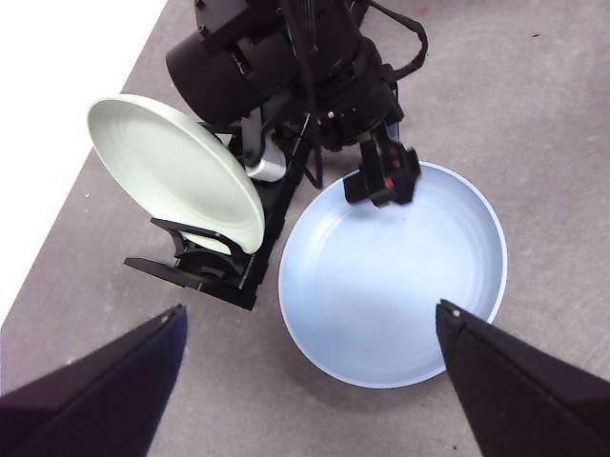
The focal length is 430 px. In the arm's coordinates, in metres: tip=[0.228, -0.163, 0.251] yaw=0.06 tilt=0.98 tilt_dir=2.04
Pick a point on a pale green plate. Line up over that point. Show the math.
Pale green plate: pixel (172, 171)
Going straight down, the gripper lands at: (484, 404)
Error right in the image: about -0.238 m
Error up in the image: about 0.227 m
Image right, in the arm's axes = (cos(yaw), sin(yaw)) = (cos(0.06), sin(0.06)) = (0.998, 0.060)
Image up, in the arm's axes = (-sin(yaw), cos(yaw)) = (-0.060, 0.998)
Move = error right * image right + error up * image up = -0.238 * (0.998, 0.060) + 0.227 * (-0.060, 0.998) = (-0.251, 0.212) m
Goal = tip + move = (0.228, -0.163) + (-0.251, 0.212) = (-0.023, 0.049) m
Distance to move = sqrt((-0.251)^2 + 0.212^2) = 0.329 m
Lined up before the move (within 0.02 m)? 0.329 >= 0.02, so no
